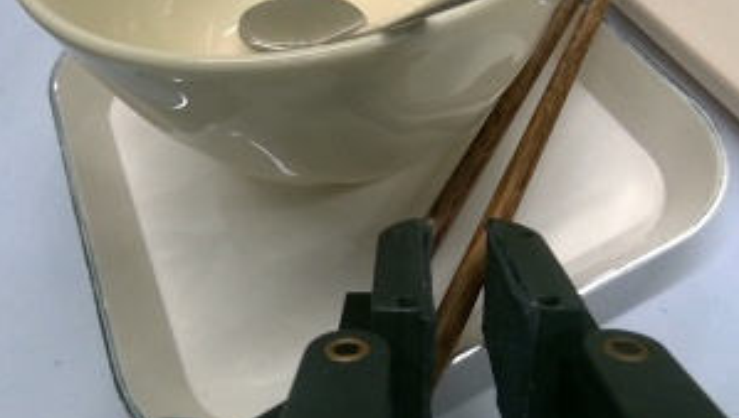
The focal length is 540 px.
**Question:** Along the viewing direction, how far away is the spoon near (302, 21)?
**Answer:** 163 mm

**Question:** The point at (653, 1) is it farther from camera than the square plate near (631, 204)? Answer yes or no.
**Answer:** Yes

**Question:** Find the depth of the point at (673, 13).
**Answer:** 172 mm

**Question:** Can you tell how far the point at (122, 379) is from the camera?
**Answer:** 112 mm

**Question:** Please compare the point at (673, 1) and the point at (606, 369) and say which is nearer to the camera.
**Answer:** The point at (606, 369)

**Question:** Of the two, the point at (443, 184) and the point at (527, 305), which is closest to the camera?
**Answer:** The point at (527, 305)

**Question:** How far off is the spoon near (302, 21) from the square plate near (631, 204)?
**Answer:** 107 mm

